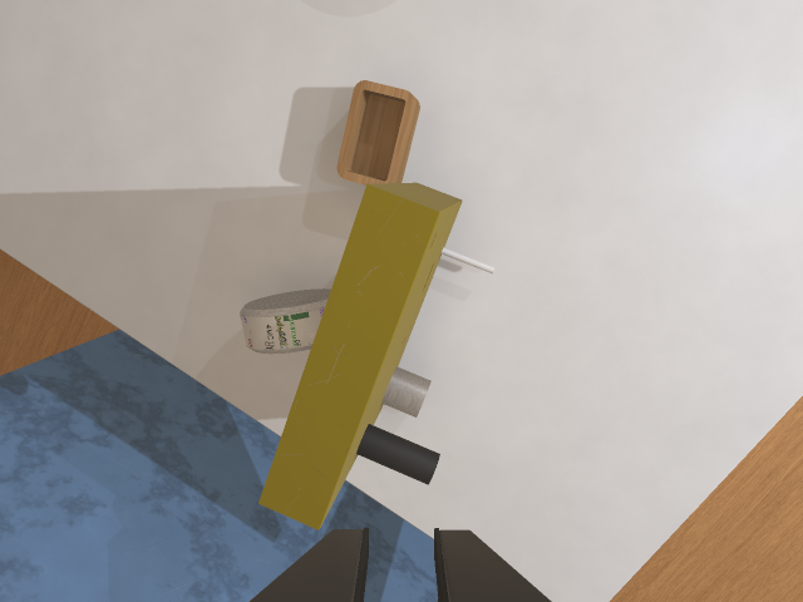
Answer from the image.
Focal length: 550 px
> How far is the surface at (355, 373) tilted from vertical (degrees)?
90
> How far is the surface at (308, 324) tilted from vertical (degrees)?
56
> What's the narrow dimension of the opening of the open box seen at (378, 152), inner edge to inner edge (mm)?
35
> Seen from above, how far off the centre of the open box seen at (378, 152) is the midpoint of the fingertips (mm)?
138
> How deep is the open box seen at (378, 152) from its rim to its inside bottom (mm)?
24
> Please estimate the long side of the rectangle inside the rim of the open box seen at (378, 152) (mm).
62
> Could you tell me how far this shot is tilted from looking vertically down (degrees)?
16
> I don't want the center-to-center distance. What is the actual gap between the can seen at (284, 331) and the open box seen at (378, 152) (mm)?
89
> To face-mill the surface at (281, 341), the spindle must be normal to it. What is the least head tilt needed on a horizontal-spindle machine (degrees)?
85
